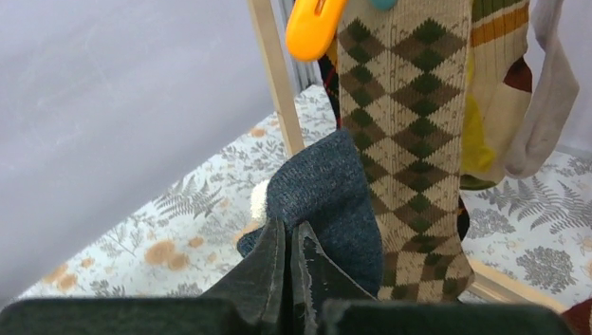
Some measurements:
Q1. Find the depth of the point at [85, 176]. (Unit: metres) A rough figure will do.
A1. 0.66 metres

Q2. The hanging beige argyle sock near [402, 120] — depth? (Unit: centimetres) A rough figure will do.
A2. 24 centimetres

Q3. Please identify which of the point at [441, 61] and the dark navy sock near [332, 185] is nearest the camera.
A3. The dark navy sock near [332, 185]

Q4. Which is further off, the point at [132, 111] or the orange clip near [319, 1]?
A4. The point at [132, 111]

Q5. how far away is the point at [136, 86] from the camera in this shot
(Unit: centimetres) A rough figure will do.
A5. 66 centimetres

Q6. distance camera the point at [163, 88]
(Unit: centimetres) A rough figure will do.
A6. 70 centimetres

